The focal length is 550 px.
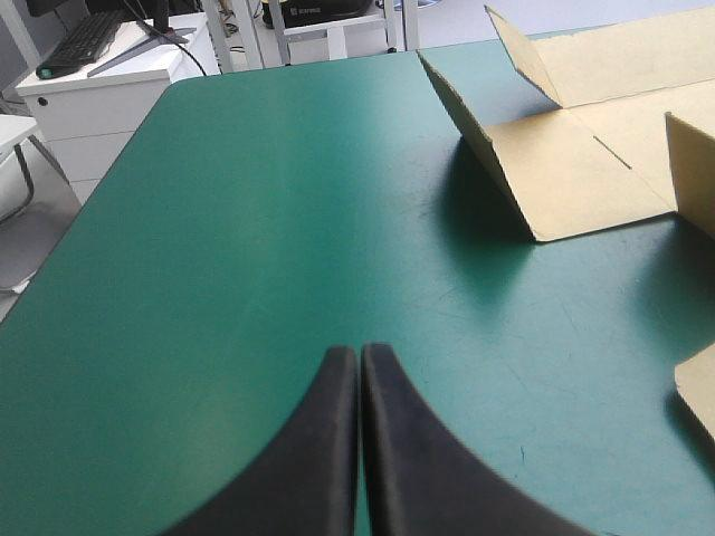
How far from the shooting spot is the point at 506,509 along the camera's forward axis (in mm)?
62

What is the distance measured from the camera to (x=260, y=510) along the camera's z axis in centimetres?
6.3

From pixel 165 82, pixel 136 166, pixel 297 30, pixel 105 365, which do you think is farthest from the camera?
pixel 297 30

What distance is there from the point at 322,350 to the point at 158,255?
186 millimetres

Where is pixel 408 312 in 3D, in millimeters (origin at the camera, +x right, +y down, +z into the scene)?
(37, 48, 369)

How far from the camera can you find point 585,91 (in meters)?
0.581

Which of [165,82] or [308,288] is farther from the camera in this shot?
[165,82]

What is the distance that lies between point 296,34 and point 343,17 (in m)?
0.297

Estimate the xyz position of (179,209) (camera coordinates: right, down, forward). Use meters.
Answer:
(-0.160, -0.029, 0.510)

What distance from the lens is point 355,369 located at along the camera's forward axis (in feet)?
0.341

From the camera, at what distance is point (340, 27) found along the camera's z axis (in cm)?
268.2

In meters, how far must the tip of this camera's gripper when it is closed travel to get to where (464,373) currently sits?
0.219

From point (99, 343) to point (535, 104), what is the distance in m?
0.462

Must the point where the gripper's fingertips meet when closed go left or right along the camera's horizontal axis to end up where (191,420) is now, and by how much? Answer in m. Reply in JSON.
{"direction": "left", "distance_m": 0.096}

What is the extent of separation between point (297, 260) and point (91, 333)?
0.509 ft

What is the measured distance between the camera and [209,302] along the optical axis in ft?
1.326

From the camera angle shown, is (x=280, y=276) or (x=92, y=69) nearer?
(x=280, y=276)

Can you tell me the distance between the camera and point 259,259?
435mm

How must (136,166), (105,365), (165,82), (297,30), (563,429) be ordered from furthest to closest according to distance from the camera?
(297,30)
(165,82)
(136,166)
(105,365)
(563,429)

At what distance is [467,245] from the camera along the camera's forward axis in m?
0.415

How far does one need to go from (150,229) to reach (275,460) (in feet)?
1.476

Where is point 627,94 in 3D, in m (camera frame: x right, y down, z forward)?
(0.277, -0.148, 0.563)

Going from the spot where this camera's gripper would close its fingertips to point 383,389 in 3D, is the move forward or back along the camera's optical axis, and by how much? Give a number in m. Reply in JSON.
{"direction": "back", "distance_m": 0.025}

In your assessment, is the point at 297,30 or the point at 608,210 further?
the point at 297,30

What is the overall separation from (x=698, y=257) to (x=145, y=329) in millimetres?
381

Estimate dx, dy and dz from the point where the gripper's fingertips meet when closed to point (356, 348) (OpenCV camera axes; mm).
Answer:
(1, 37, 228)

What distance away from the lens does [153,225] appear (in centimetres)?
49.6
